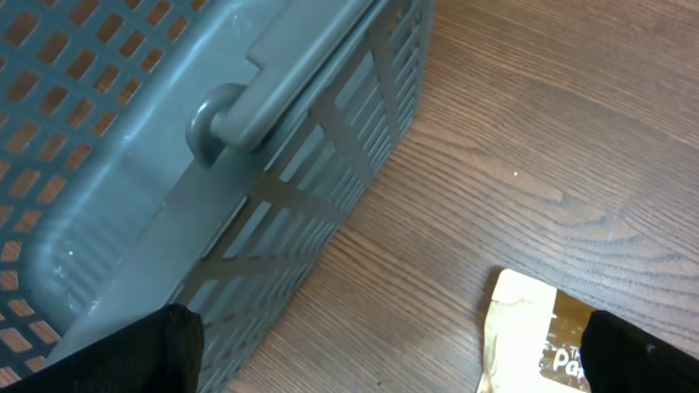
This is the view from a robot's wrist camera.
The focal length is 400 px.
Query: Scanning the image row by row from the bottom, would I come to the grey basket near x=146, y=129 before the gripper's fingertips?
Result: no
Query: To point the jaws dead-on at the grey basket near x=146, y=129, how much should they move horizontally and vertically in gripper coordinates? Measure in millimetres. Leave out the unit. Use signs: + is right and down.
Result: -234, 48
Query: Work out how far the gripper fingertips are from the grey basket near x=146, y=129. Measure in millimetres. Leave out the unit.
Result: 383
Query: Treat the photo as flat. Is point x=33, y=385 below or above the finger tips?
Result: below
